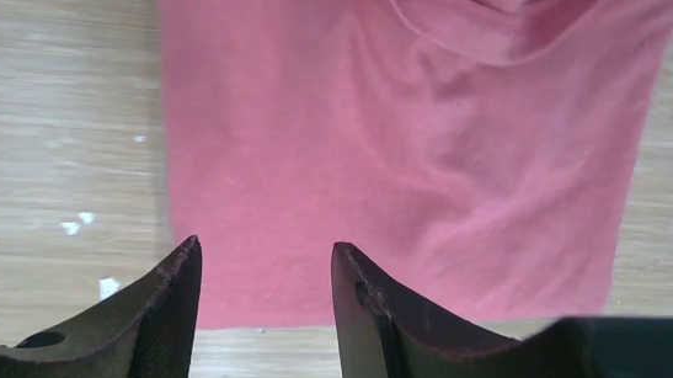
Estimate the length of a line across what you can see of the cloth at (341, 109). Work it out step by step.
Physical size: about 24.5 cm
Endpoints: (165, 109), (646, 109)
Apparent size = 646 - 165 = 481 px
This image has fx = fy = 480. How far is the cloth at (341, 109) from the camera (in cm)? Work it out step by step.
Distance = focal length * physical size / apparent size = 480 * 24.5 / 481 = 24.4 cm
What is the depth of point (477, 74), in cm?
23.0
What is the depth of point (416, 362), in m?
0.061
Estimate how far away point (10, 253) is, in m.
0.248
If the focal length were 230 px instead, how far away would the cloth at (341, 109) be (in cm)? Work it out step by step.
Distance = focal length * physical size / apparent size = 230 * 24.5 / 481 = 11.7 cm
